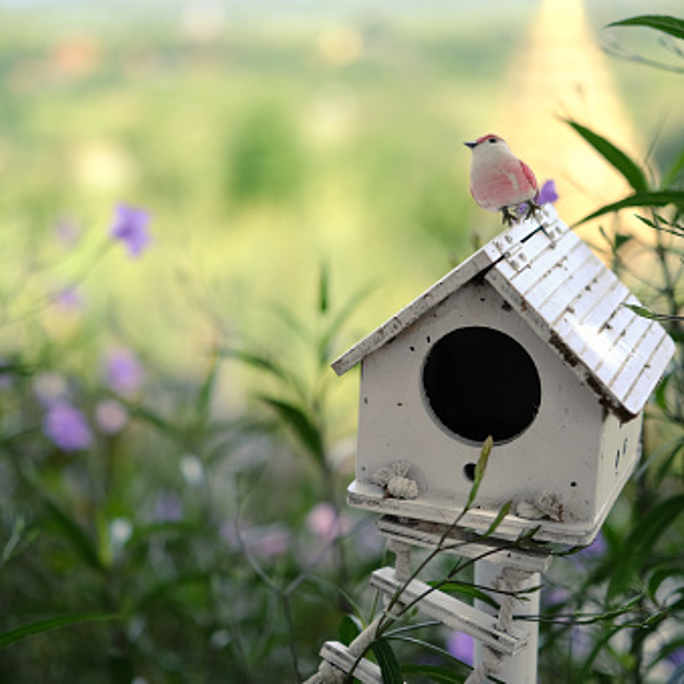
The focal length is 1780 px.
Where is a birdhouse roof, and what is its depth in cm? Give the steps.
Pixel: (555, 311)
Opposite edges: (442, 279), (672, 344)
Span in the image = √((672 − 442)² + (344 − 279)²) = 239 px
Real span ≈ 12.3 cm
Depth = focal length × real span ÷ span in the image = 1780 × 12.3 ÷ 239 = 91.6 cm
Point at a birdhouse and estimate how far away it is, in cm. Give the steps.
Pixel: (507, 388)
Opposite edges: (366, 509), (620, 283)
Span in the image = √((620 − 366)² + (509 − 283)²) = 340 px
Real span ≈ 17.8 cm
Depth = focal length × real span ÷ span in the image = 1780 × 17.8 ÷ 340 = 93.2 cm
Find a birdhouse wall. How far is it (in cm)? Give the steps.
Pixel: (450, 452)
Opposite edges: (362, 370), (612, 473)
Span in the image = √((612 − 362)² + (473 − 370)²) = 270 px
Real span ≈ 14.1 cm
Depth = focal length × real span ÷ span in the image = 1780 × 14.1 ÷ 270 = 93.0 cm
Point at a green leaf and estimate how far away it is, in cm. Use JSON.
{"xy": [676, 200], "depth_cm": 98.5}
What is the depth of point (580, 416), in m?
0.911
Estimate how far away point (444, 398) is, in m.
0.959
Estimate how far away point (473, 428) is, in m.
0.957
